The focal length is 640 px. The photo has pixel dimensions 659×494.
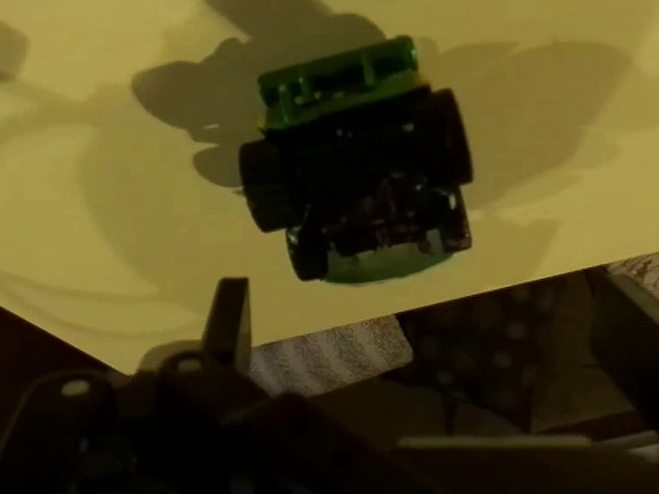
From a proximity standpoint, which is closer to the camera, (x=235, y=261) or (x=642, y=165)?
(x=642, y=165)

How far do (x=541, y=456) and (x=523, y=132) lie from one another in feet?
0.537

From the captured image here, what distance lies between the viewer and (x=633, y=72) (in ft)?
0.712

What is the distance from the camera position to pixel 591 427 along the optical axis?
1.976 metres

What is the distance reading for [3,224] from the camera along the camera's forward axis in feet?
0.832

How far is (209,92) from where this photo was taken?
8.02 inches

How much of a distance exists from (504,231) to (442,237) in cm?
10.4

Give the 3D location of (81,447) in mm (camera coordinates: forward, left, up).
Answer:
(93, 36, -29)

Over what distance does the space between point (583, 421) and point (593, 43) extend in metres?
1.981

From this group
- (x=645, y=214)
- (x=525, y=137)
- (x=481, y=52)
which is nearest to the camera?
(x=481, y=52)

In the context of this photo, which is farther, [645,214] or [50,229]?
[645,214]

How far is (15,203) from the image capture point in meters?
0.242

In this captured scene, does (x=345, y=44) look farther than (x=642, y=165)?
No

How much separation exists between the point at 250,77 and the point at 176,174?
2.23 inches

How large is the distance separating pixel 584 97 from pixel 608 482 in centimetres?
16.6

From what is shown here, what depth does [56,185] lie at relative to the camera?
0.236 m

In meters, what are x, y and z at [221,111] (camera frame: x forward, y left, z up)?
(0.212, 0.036, 0.046)

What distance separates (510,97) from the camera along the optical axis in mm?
221

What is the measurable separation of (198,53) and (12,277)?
0.161 m

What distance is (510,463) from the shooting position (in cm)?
9.5

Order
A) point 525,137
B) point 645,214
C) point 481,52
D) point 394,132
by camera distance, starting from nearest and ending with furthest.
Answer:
point 394,132 < point 481,52 < point 525,137 < point 645,214

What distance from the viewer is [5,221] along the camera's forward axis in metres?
0.251

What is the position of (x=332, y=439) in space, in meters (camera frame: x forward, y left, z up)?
(0.090, 0.000, -0.027)
